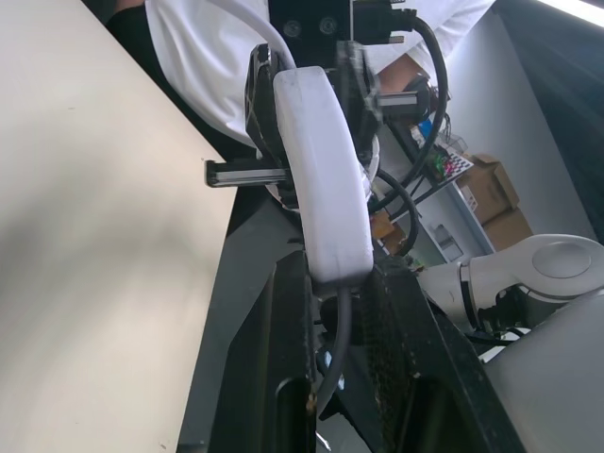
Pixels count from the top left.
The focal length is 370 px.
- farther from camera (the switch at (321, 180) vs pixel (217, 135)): pixel (217, 135)
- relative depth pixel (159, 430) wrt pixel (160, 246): -11.8 cm
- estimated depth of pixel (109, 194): 35.1 cm
